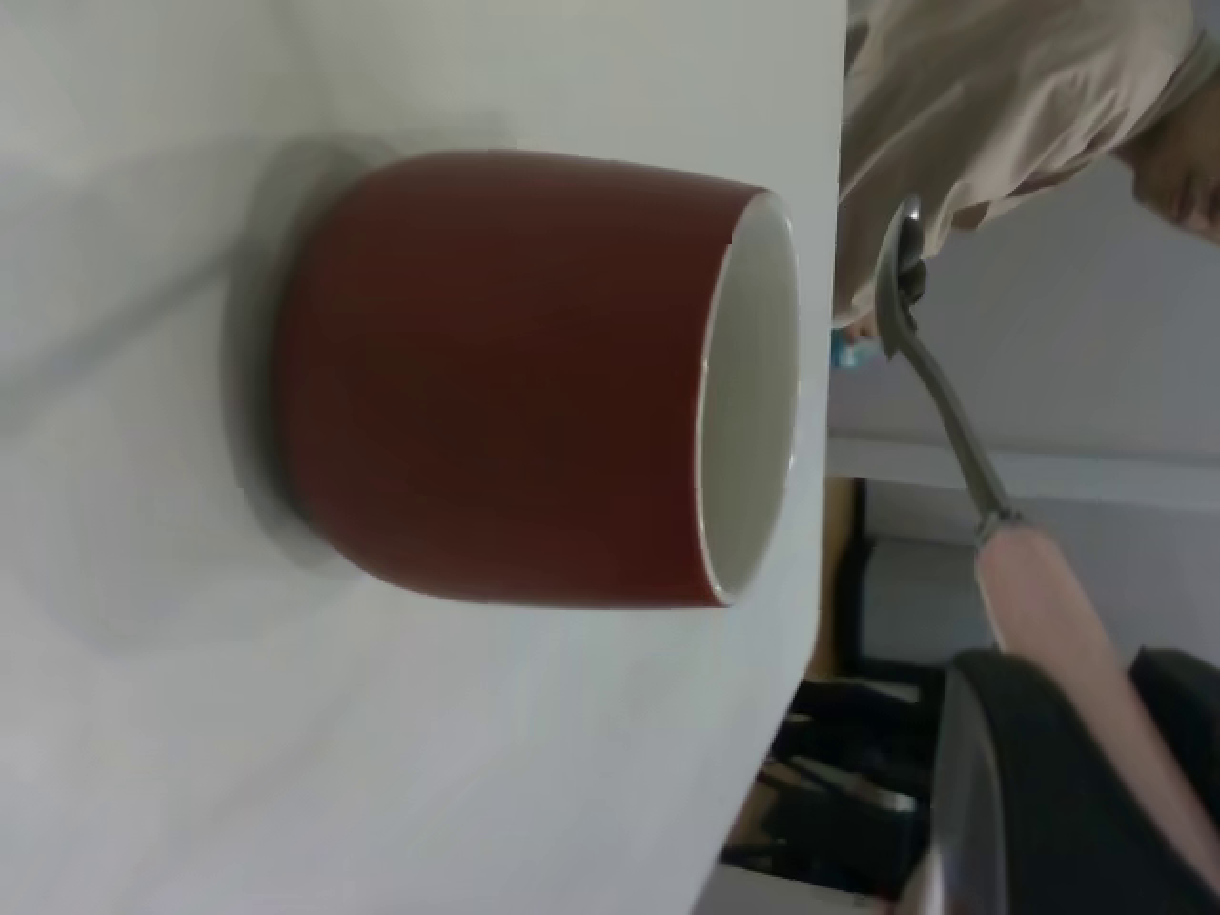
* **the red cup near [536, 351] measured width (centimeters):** 11
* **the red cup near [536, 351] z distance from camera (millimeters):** 203
